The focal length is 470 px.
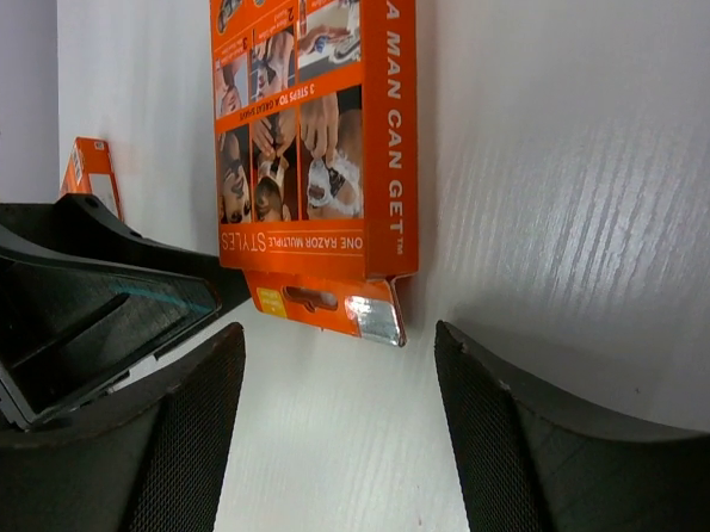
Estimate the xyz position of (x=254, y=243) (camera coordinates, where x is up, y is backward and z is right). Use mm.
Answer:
(9, -189, -41)

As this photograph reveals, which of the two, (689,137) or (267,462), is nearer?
(689,137)

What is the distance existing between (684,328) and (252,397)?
0.202 meters

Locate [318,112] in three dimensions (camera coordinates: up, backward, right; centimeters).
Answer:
(5.0, -15.2, -1.2)

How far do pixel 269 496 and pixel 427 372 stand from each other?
0.459ft

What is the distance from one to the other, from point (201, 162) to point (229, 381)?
0.183 metres

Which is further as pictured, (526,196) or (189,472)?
(526,196)

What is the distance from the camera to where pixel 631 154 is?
0.108 metres

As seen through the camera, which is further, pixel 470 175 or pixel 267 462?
pixel 267 462

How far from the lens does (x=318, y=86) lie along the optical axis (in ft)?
0.496

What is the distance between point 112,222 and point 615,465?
0.257 metres

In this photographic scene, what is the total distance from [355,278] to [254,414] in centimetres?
13.7

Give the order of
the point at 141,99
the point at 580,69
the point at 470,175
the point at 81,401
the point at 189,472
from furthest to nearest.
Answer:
the point at 141,99 → the point at 81,401 → the point at 470,175 → the point at 580,69 → the point at 189,472

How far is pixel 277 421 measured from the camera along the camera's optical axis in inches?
9.12

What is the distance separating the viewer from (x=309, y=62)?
0.153m

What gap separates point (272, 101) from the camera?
17.0 centimetres

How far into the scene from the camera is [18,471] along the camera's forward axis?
47 millimetres

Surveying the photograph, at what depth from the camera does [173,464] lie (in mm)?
87

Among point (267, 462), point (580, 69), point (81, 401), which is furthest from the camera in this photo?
point (267, 462)

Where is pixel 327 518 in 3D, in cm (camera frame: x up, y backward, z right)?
(-11.2, -20.5, -1.2)

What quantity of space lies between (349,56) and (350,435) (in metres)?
0.142

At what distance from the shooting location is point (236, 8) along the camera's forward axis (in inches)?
7.29

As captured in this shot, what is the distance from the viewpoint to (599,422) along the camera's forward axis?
0.236ft
